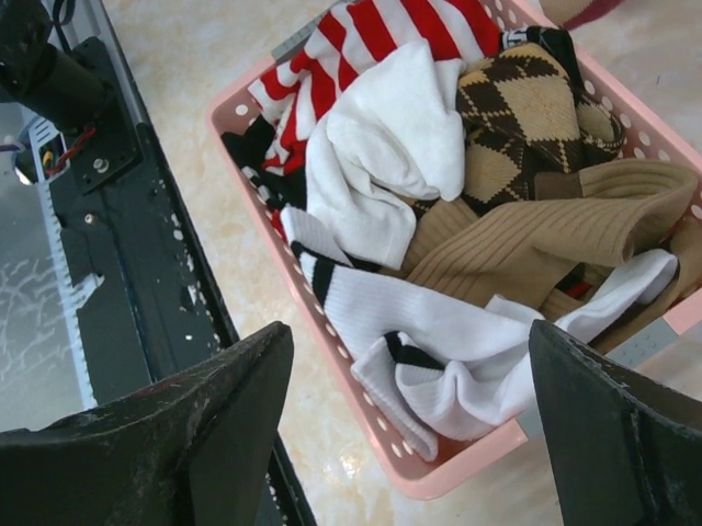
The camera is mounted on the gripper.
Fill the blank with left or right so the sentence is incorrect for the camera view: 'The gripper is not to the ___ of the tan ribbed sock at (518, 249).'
Left.
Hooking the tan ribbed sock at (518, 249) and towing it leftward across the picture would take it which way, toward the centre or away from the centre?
Toward the centre.
